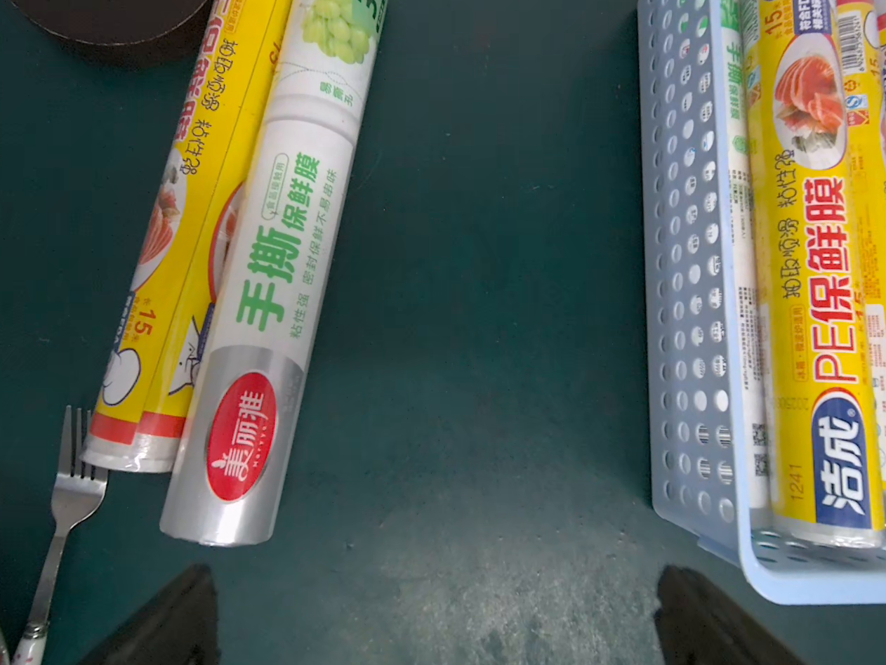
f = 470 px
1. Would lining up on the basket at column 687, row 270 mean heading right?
Yes
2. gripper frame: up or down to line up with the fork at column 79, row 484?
You'd move down.
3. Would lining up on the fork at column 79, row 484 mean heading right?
No
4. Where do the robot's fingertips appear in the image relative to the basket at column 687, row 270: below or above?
The robot's fingertips appear below the basket at column 687, row 270 in the image.
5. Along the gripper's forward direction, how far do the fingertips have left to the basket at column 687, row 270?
The basket at column 687, row 270 is 170 mm ahead.
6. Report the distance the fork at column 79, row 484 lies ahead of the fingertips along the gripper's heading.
113 mm.
